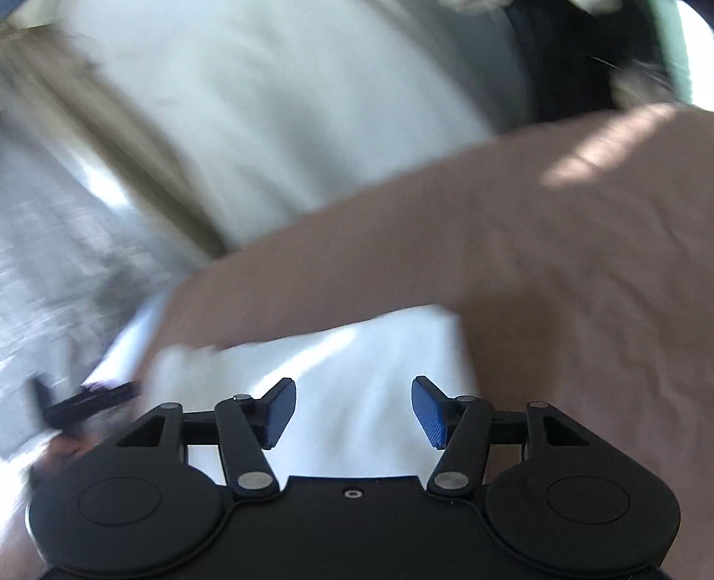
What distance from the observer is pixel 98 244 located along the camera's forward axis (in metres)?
1.125

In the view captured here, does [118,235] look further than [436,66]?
Yes

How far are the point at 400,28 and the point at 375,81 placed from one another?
13.8 centimetres

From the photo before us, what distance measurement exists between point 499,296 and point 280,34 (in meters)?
0.744

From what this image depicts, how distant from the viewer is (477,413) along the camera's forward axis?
87 millimetres

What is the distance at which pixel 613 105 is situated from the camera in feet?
1.625

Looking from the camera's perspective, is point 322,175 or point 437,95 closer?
point 437,95

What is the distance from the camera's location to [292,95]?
2.265 feet

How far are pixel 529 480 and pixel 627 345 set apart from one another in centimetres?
20.5

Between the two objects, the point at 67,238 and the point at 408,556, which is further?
the point at 67,238

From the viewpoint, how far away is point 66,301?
970 mm

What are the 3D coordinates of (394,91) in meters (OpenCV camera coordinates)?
(0.088, -0.458, 0.619)

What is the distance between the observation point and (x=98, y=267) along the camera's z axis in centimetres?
111.0

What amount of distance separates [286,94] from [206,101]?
0.887 ft

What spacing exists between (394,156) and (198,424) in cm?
76.2

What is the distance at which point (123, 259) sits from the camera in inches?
47.55

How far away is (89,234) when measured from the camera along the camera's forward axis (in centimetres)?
109.6

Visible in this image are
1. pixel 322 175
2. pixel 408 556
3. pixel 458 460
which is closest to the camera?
pixel 408 556

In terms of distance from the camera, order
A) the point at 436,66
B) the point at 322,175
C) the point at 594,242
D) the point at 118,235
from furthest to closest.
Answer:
the point at 118,235
the point at 322,175
the point at 436,66
the point at 594,242

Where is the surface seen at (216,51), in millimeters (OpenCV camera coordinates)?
(-351, -655, 644)

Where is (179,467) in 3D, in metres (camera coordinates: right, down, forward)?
(-0.035, 0.032, 0.057)

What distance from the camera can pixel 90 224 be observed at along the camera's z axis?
1102 mm

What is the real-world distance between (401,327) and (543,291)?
124 mm
